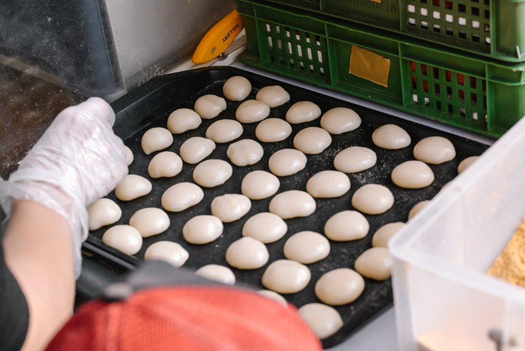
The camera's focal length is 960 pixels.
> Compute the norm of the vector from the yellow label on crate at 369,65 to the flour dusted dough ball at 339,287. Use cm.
approximately 34.2 cm
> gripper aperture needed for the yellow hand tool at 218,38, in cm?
approximately 3.7 cm
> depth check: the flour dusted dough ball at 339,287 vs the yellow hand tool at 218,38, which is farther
the yellow hand tool
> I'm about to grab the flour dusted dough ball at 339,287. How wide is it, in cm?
approximately 5.5 cm
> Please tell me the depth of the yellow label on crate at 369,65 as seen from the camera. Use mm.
approximately 1266 mm
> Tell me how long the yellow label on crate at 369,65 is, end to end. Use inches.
approximately 2.3 in
